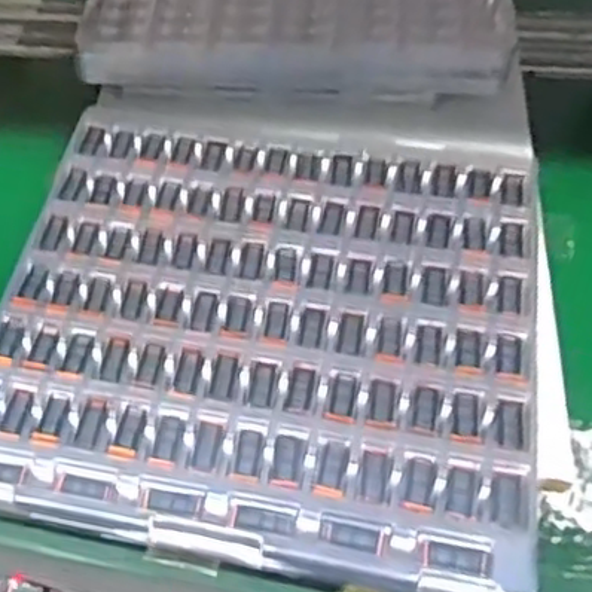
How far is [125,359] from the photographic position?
24.72 inches

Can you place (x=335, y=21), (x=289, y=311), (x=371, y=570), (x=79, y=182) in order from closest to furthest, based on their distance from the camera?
(x=371, y=570)
(x=289, y=311)
(x=79, y=182)
(x=335, y=21)

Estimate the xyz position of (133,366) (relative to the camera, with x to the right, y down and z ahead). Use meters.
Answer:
(-0.119, 0.051, 0.624)

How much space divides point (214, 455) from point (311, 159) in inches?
11.87

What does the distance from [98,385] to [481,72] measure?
457 mm

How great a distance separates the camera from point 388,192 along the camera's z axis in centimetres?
74.8

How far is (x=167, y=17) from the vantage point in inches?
33.27

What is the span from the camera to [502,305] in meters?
0.681

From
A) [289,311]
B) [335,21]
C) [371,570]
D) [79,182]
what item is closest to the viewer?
[371,570]

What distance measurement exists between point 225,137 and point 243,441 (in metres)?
0.308

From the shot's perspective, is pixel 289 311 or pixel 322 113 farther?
pixel 322 113

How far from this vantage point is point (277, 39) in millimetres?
829

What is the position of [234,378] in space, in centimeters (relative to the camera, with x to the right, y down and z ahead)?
(-4.5, 5.9, 62.4)

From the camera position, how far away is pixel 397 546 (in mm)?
554

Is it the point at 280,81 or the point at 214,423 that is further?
the point at 280,81

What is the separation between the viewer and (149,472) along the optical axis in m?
0.568

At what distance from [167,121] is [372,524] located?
42.7cm

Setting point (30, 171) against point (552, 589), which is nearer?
point (552, 589)

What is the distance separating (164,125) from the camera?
0.795 meters

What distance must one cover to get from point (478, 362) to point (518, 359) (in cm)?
2.8

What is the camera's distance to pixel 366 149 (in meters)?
0.784

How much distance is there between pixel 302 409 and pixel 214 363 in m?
0.072

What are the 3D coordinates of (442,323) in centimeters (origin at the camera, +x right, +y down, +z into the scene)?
(10.5, 2.1, 66.6)
